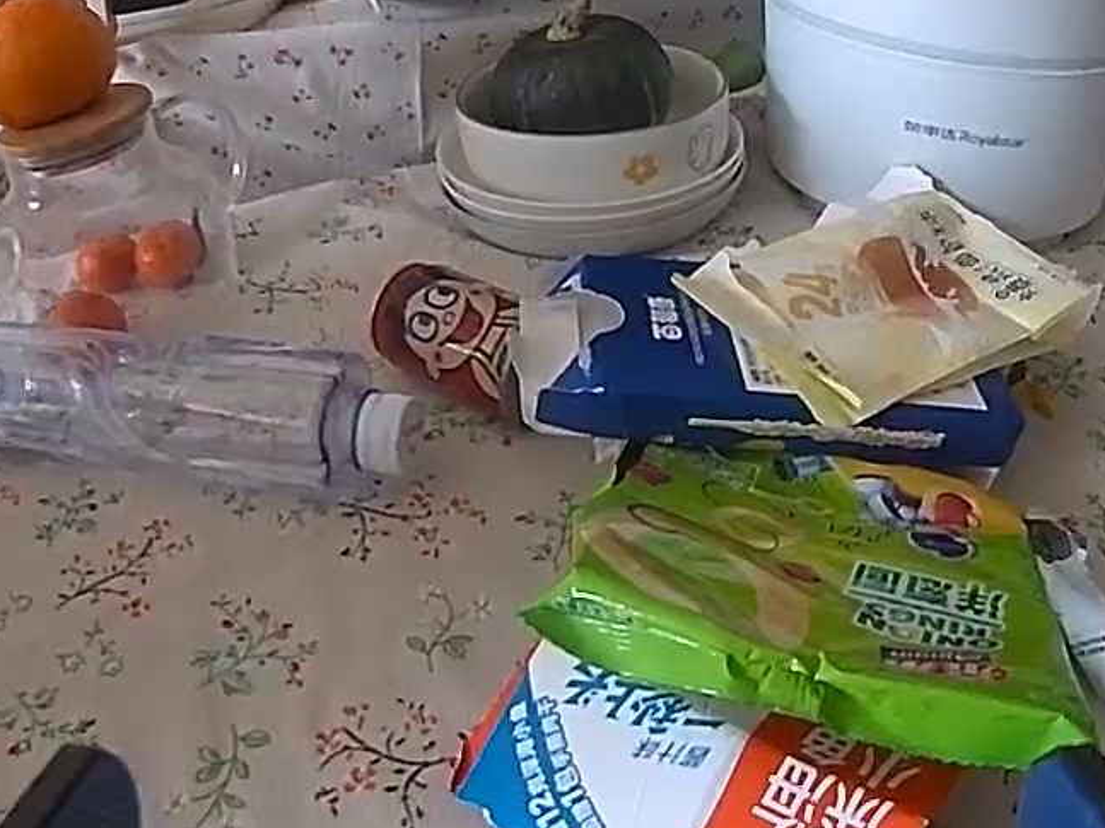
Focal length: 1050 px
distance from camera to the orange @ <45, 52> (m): 0.429
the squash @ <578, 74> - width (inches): 3.8
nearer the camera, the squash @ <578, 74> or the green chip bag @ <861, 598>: green chip bag
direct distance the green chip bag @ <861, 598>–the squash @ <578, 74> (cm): 34.0
